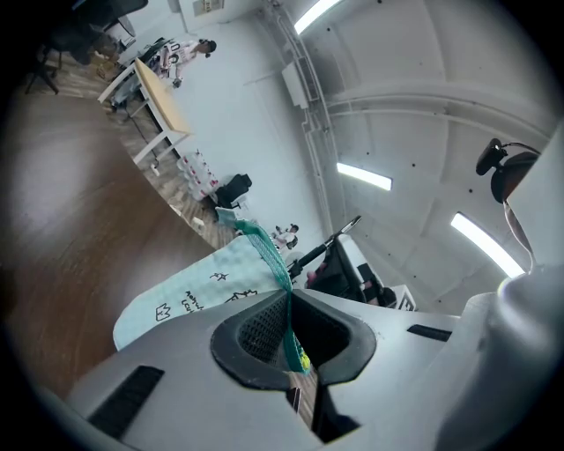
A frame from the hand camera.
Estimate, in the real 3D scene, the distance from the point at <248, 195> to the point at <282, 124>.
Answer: ~201 cm
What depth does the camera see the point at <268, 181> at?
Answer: ~347 cm
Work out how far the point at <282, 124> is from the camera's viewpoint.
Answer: ~284 cm
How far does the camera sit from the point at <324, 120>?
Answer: ~249 cm
